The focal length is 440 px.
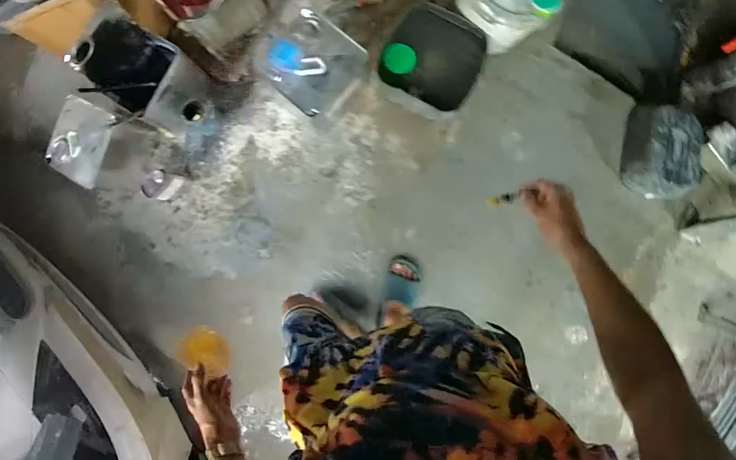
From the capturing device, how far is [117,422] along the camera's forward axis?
94.7cm

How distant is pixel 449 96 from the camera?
4.273 ft

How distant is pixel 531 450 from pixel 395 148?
120.2 cm

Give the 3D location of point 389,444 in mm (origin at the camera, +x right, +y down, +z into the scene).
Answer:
(17, 197, 361)

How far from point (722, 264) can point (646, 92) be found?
79.4 cm

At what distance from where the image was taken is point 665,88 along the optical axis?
1377 millimetres

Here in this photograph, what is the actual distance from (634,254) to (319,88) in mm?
1283

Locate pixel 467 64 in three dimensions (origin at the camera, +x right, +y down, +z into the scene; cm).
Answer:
(32.8, -54.1, 132.7)

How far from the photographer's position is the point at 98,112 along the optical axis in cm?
110.7

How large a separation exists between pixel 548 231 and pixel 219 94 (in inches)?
46.93

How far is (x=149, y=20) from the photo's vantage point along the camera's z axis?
1.129 meters

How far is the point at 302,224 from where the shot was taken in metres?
1.430

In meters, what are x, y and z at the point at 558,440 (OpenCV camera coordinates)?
(0.145, 0.171, 0.290)

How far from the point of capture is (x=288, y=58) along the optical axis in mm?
1029

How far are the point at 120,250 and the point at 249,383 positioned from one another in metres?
0.683

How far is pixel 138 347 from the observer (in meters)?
1.500

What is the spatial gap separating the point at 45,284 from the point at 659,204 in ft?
6.972

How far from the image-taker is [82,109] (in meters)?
1.106
